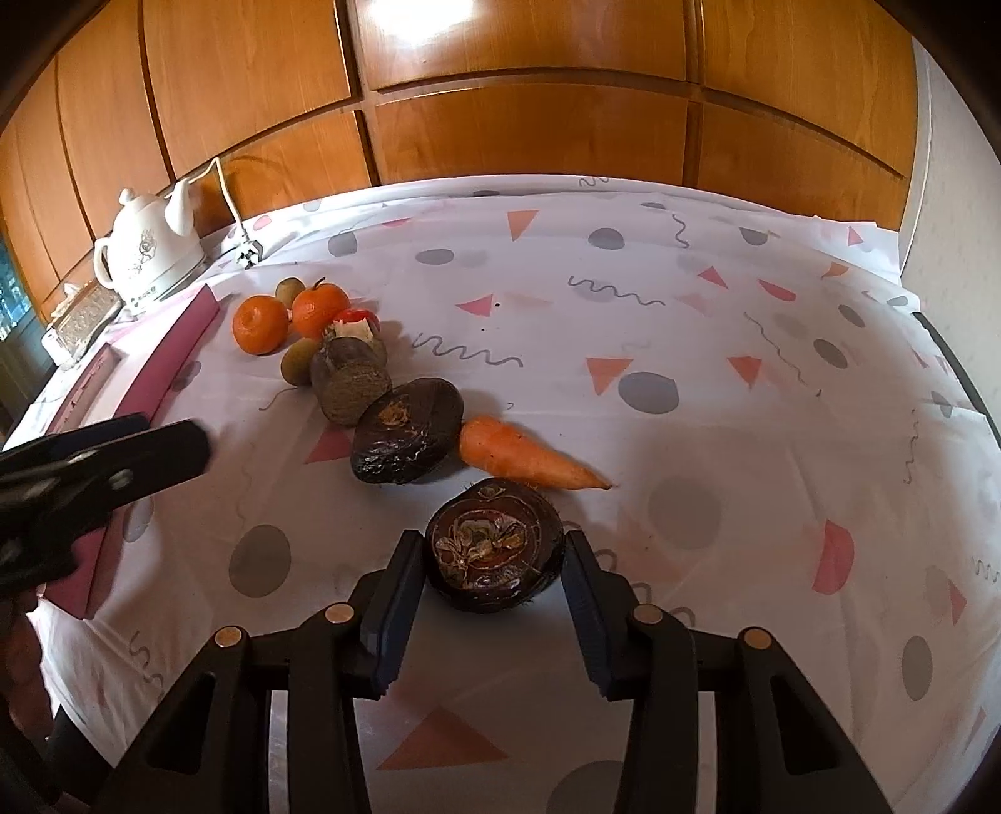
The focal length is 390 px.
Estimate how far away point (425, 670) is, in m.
0.102
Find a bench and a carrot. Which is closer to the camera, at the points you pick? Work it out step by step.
Bench: pixel (720, 326), depth ≈ 20.8 cm
Carrot: pixel (526, 454), depth ≈ 14.1 cm
Depths: 14.1 < 20.8
Closer: carrot
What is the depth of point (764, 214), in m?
0.314
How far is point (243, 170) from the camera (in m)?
0.370
